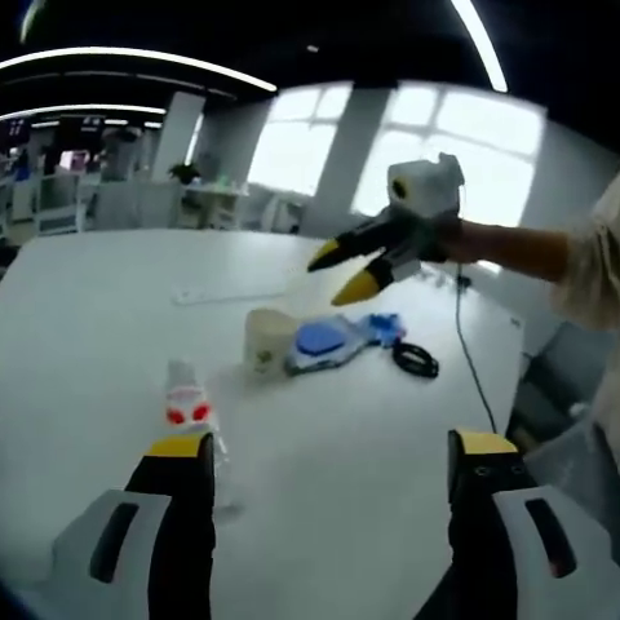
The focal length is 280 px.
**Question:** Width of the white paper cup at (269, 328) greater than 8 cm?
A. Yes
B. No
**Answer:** B. No

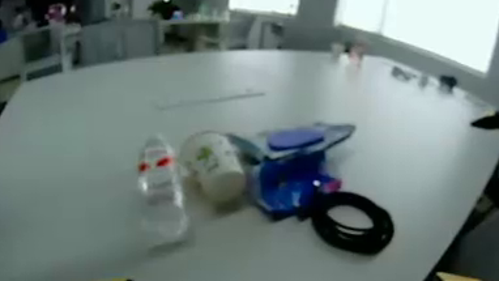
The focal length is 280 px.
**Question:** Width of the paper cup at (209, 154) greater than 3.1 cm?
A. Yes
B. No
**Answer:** A. Yes

